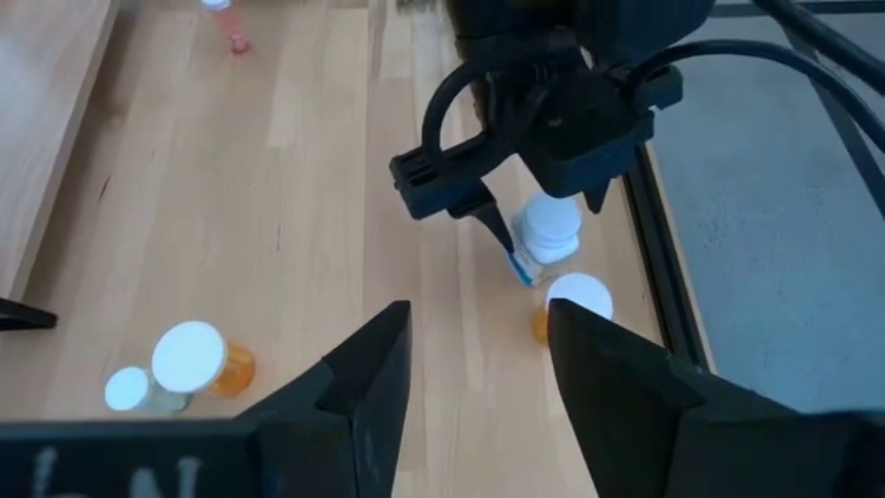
Would it be wrong to say the white round bottle cap at column 127, row 388 is in the right half of the picture?
Answer: Yes.
Would cropping away the right half of this picture keep the white round bottle cap at column 127, row 388 in view?
Answer: Yes.
If the image were displayed upside down on a monitor, which of the white round bottle cap at column 127, row 388 or the orange white-capped bottle at column 235, row 32 would a viewer see further up the screen?
Answer: The white round bottle cap.
If someone viewed this photo upside down, would the white round bottle cap at column 127, row 388 look lower than the orange white-capped bottle at column 235, row 32 to them?
Answer: No.
